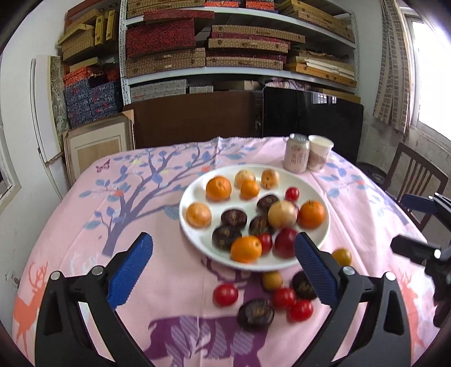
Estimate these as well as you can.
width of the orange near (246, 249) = 39mm
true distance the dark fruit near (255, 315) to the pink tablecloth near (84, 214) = 378mm
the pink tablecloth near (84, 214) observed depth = 291mm
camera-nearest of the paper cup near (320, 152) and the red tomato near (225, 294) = the red tomato
